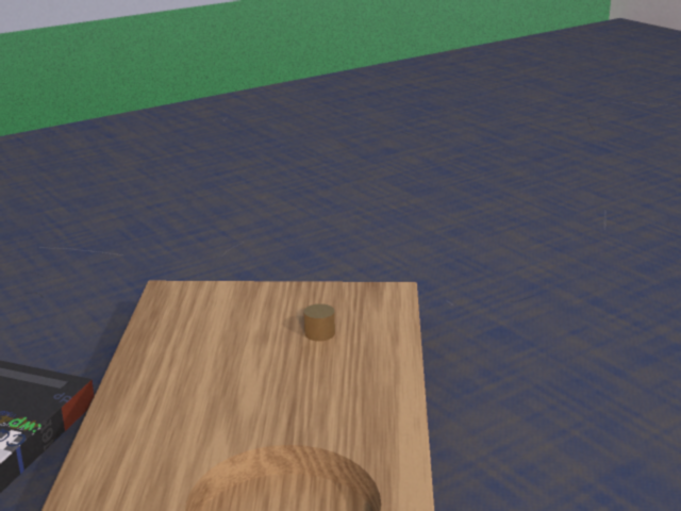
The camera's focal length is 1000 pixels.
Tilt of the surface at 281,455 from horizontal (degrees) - 90 deg
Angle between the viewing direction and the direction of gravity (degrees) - 65 deg
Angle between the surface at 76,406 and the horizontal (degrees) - 90 deg
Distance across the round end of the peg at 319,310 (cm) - 1.0 cm
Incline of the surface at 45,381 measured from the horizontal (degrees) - 0 deg
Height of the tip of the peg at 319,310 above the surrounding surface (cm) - 0.9 cm
